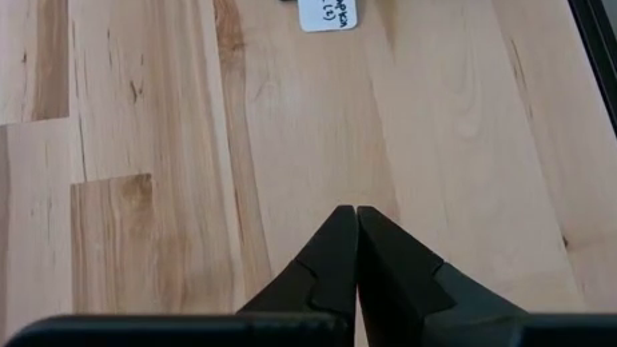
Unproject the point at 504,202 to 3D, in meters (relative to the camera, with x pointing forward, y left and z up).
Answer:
(0.239, -0.109, -0.016)

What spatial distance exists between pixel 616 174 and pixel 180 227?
248 millimetres

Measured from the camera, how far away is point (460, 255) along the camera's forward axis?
0.232m

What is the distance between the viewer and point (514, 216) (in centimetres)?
23.7

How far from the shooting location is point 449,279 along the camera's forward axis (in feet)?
0.222

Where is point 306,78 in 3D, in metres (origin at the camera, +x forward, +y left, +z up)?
(0.254, 0.001, 0.057)

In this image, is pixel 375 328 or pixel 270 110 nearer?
pixel 375 328

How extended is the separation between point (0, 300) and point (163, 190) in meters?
0.095

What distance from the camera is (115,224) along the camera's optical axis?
234mm

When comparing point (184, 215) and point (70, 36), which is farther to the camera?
point (70, 36)

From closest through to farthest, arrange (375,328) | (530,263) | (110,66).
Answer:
(375,328) → (530,263) → (110,66)

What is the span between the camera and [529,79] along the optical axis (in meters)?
0.256

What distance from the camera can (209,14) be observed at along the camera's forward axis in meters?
0.264

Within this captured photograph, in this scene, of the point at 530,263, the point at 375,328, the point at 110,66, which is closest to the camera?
the point at 375,328

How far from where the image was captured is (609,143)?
0.810ft

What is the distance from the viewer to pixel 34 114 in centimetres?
24.8

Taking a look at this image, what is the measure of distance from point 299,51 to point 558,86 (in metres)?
0.159

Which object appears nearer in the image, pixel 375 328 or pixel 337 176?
pixel 375 328

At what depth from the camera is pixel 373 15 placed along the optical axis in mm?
264

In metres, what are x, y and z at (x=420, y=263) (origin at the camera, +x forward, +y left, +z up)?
(0.074, -0.019, -0.015)

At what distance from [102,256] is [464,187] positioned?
198 mm

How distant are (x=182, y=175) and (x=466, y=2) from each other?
0.205 m

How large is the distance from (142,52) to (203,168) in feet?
0.269
